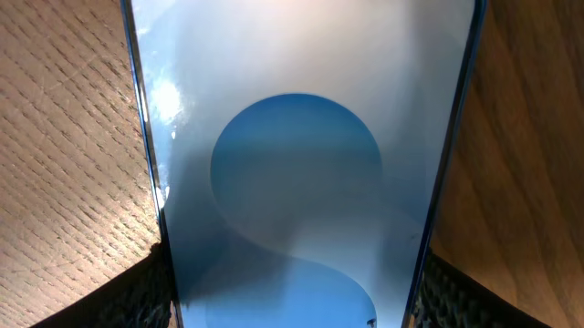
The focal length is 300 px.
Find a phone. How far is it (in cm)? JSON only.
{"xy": [301, 91], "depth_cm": 6.8}
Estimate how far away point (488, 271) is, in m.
0.097
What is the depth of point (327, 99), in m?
0.069
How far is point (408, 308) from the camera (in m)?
0.091
